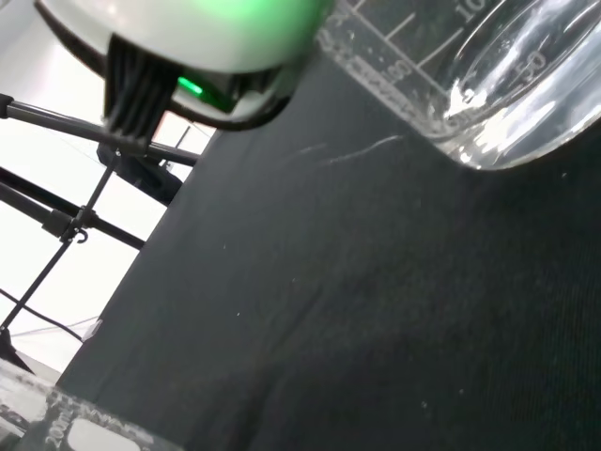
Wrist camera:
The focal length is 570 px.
1. Is distance camera to the spot at <424, 244> smaller than 30 centimeters? (Y/N)
Y.
2. How much further from the lens than the spot at <582, 76> is the spot at <267, 224>?
Approximately 16.8 centimeters.
3. Say whether the spot at <101, 334> sits closer to the lens than the spot at <291, 112> does. (Y/N)
N.
4. Quick one: depth of the spot at <508, 389>?
About 10.2 centimeters from the camera.
5. Quick one: depth of the spot at <332, 233>?
Looks like 21.3 centimeters.
